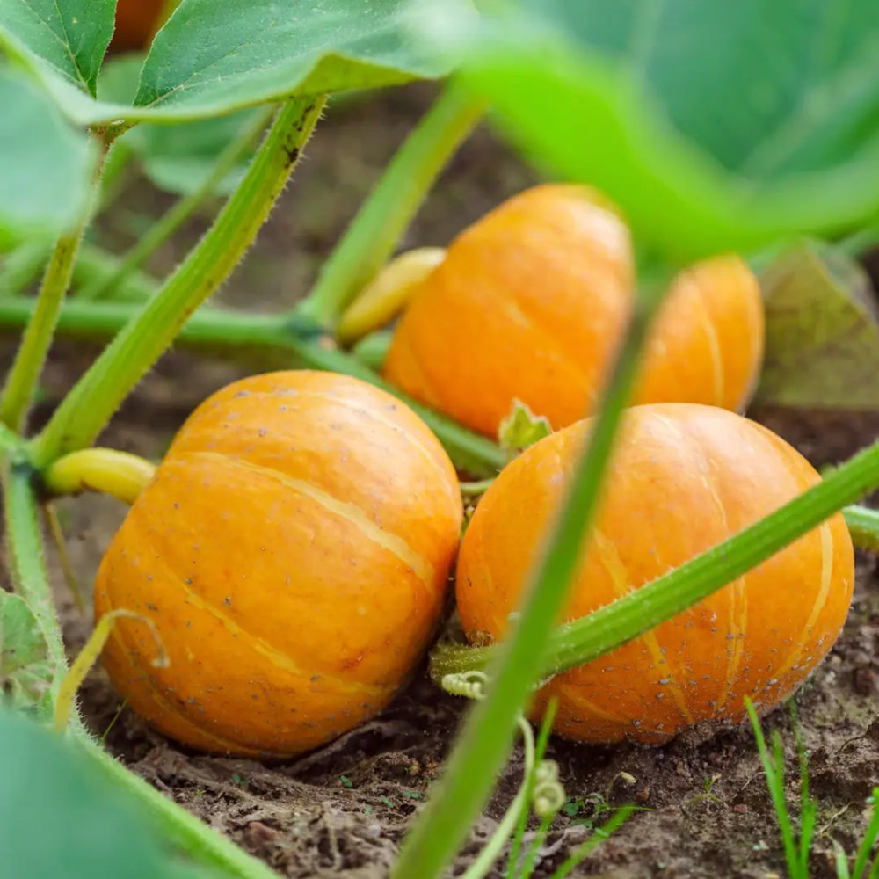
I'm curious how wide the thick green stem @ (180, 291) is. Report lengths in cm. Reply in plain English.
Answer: In reality, the thick green stem @ (180, 291) is 1.9 cm wide.
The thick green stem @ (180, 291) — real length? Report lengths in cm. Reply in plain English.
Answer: End to end, the thick green stem @ (180, 291) spans about 21.9 cm.
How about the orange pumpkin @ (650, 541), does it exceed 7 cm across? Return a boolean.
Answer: true
